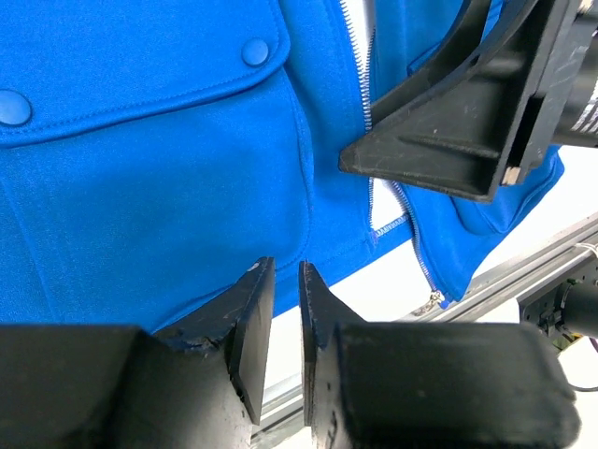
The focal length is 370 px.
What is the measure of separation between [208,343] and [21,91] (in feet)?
0.508

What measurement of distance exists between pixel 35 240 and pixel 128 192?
4.6 cm

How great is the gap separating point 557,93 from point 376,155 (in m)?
0.087

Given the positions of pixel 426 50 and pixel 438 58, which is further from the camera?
pixel 426 50

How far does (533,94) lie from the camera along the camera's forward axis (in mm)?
162

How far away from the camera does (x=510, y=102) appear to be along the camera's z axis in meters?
0.171

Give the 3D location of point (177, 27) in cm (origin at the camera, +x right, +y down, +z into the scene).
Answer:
(-6.2, -10.2, 18.6)

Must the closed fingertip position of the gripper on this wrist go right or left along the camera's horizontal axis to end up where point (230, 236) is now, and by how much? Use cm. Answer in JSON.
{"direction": "left", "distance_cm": 3.4}

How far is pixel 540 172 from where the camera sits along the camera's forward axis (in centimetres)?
37.3

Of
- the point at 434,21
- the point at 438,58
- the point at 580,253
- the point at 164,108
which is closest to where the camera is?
the point at 164,108

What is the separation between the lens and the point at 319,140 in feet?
0.766

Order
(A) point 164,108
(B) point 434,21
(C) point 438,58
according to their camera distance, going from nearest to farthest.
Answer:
(A) point 164,108, (C) point 438,58, (B) point 434,21

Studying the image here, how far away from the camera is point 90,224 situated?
17.5 centimetres

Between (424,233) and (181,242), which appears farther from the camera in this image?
(424,233)

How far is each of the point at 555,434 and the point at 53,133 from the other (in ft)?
0.638

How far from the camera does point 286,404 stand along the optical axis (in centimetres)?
26.2

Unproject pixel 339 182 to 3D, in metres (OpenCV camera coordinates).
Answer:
(0.028, -0.031, 0.252)

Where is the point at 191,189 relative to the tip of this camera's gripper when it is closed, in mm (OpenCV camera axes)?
(-53, -38, 52)

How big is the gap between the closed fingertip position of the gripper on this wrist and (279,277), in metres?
0.090

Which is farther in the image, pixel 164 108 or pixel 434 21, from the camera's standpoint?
pixel 434 21

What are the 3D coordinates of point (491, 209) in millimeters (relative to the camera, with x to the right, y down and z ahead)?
(181, -18, 342)

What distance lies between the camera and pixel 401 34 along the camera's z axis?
10.30 inches

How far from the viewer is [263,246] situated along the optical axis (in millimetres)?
226

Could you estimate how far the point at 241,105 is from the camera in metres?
0.206

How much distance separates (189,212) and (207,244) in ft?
0.068

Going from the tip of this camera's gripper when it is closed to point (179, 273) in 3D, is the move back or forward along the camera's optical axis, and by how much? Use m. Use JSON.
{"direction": "forward", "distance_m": 0.049}

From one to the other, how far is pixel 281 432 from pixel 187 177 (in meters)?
0.190
